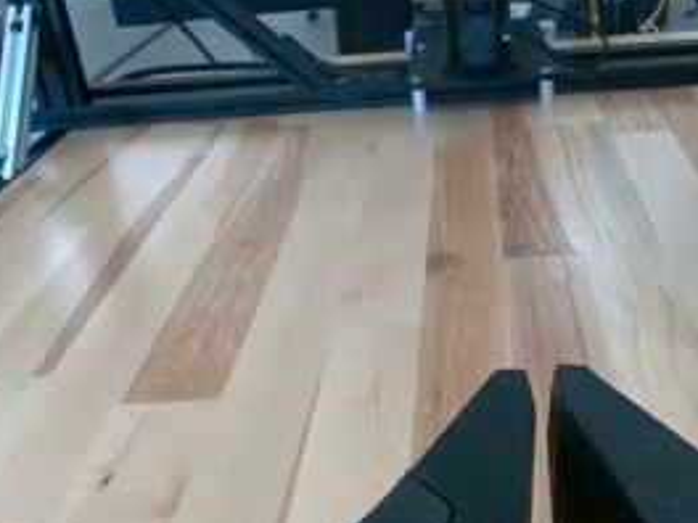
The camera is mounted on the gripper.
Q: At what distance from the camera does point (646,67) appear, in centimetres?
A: 71.1cm
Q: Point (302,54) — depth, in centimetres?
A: 75.5cm
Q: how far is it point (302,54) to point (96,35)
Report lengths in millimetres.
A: 268mm
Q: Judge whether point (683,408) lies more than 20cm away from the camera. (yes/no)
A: Yes
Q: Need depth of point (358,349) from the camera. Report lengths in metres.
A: 0.407m
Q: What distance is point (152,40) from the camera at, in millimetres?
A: 943mm
